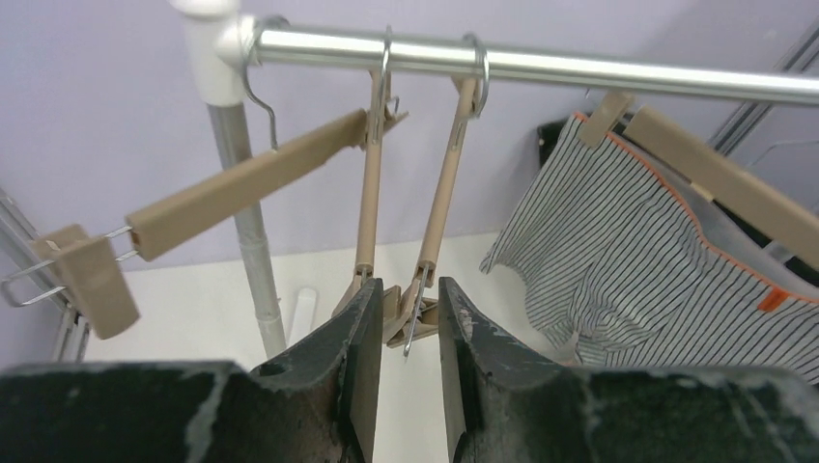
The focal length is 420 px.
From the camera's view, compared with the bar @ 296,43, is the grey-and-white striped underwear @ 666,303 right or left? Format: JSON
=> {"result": "right"}
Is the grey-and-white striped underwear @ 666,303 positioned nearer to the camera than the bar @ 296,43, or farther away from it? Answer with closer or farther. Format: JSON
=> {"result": "farther"}
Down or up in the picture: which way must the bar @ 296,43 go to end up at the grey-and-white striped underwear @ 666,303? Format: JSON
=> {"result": "down"}
